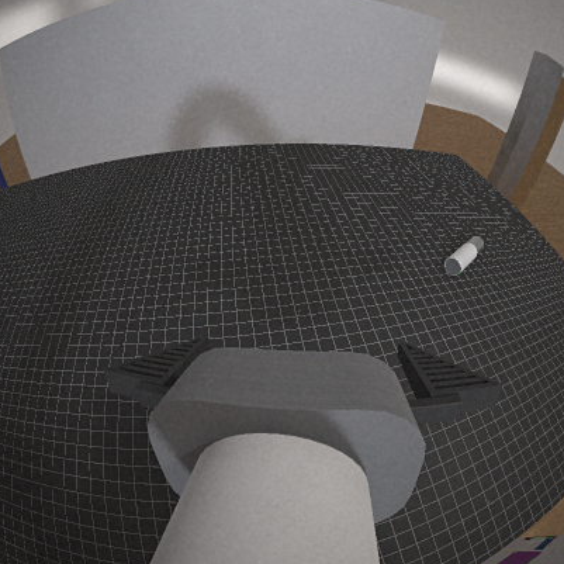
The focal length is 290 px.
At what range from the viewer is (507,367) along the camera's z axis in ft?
0.649

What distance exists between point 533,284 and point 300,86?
602 millimetres

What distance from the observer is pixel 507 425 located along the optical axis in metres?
0.164

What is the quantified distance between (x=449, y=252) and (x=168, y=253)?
311mm

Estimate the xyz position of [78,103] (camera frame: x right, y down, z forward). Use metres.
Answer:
(-0.496, -0.399, 0.474)

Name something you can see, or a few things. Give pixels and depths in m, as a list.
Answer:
- battery (463,256): 0.263 m

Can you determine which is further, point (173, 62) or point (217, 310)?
point (173, 62)

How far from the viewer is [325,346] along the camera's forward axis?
0.722 ft

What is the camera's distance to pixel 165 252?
0.284m

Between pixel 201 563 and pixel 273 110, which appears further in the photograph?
pixel 273 110

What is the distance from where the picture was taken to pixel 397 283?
264 mm

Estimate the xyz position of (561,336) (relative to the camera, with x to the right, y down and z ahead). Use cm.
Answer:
(30.9, 6.9, 21.2)

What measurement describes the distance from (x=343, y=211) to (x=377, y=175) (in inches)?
5.08

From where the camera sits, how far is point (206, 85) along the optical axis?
0.521 meters

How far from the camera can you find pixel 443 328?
22.9 cm

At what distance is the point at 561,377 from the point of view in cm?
18.1

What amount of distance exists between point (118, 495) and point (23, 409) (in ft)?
0.380

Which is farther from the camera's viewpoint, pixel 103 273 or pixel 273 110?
pixel 273 110
